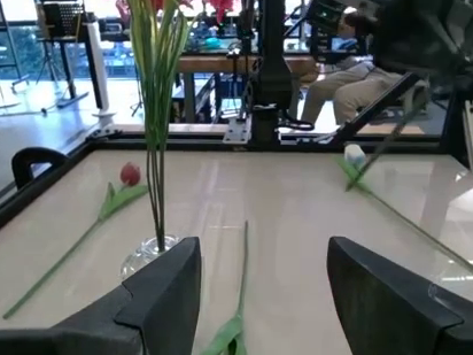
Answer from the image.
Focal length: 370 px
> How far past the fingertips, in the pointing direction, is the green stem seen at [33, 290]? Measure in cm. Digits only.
25.0
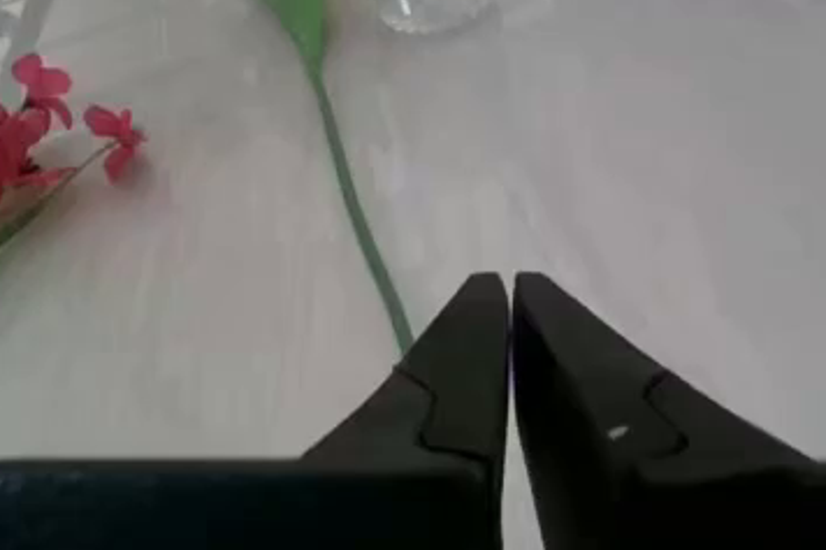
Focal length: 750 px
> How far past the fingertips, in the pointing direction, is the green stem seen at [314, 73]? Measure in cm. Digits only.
21.3
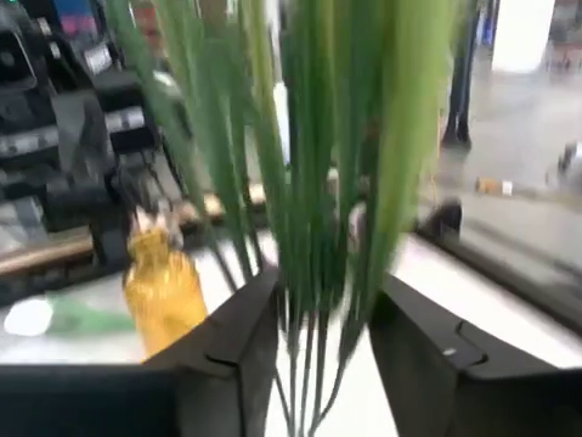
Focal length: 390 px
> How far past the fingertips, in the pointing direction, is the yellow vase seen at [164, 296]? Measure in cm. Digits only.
18.3
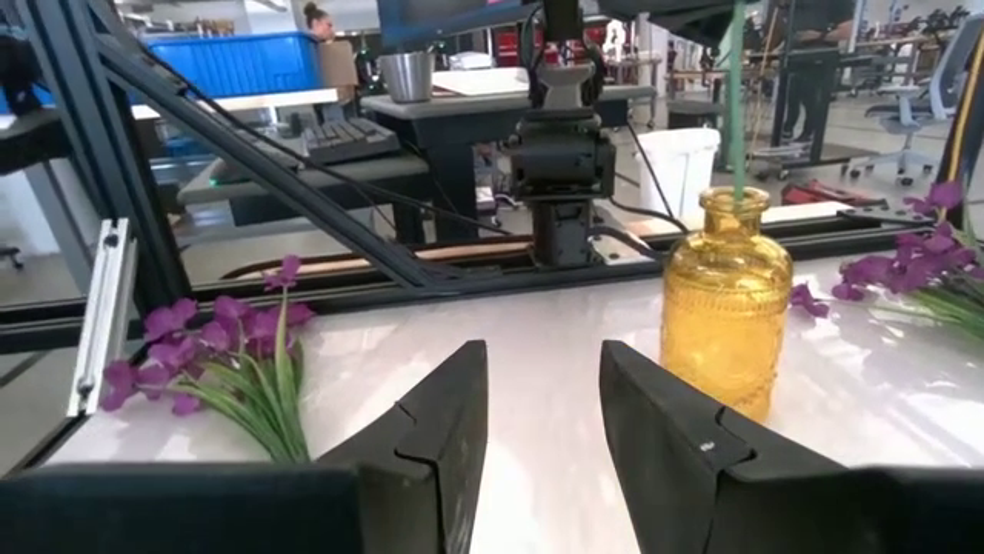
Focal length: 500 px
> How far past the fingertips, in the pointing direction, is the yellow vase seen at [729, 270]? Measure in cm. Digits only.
14.7
